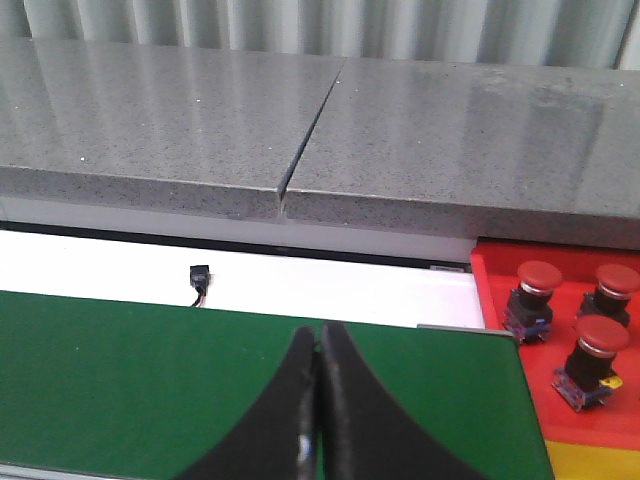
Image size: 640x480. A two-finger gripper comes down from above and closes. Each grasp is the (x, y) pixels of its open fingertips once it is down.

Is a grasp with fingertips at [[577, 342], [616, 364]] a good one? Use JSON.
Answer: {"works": false, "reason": "too_narrow"}

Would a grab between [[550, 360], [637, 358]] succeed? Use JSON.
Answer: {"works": true}

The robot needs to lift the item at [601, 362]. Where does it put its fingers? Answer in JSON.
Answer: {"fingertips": [[552, 342], [631, 376]]}

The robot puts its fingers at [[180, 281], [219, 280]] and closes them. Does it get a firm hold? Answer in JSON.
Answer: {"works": true}

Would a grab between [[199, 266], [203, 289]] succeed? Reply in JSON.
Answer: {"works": false, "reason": "blocked"}

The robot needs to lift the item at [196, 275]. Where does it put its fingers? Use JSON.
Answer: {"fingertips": [[181, 284], [219, 281]]}

